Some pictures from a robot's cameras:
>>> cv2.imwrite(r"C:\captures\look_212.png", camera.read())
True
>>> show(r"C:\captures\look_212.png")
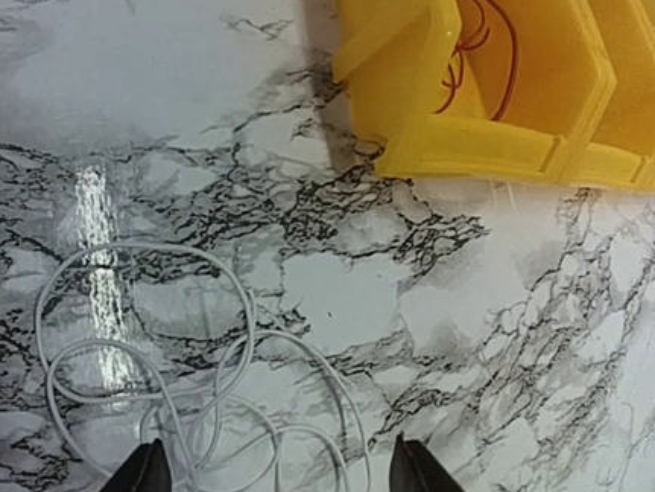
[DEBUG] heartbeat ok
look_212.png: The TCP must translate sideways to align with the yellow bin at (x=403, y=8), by 0.048 meters right.
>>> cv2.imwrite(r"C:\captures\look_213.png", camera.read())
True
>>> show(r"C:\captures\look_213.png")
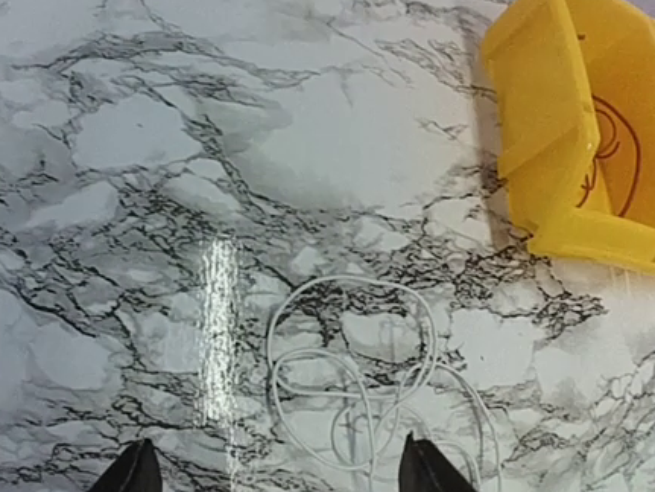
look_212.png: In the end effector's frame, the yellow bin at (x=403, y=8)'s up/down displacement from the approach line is 0.077 meters up.
